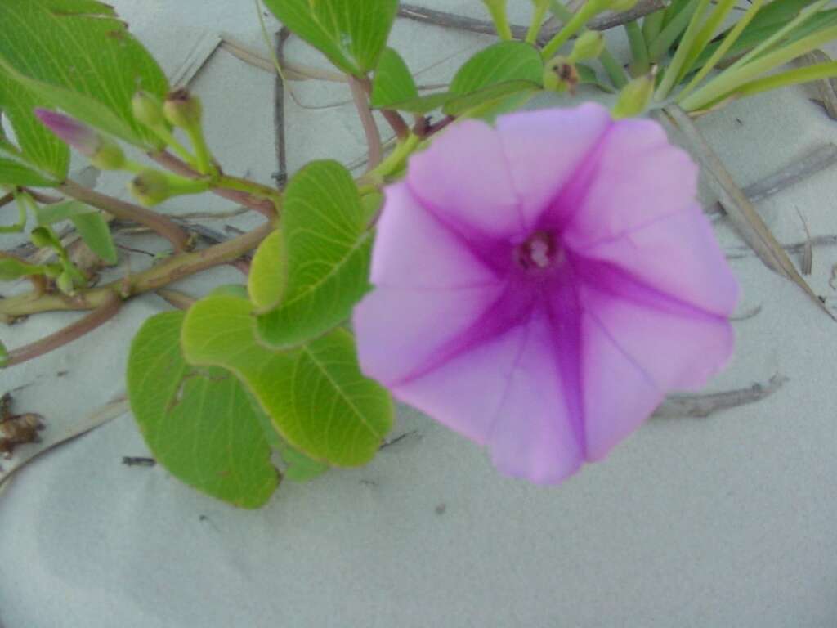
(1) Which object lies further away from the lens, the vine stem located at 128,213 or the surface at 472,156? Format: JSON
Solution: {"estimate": "vine stem located at 128,213"}
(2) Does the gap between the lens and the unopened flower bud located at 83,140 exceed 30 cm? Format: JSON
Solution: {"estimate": false}
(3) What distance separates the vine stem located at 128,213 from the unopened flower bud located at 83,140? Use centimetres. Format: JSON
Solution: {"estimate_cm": 5.4}
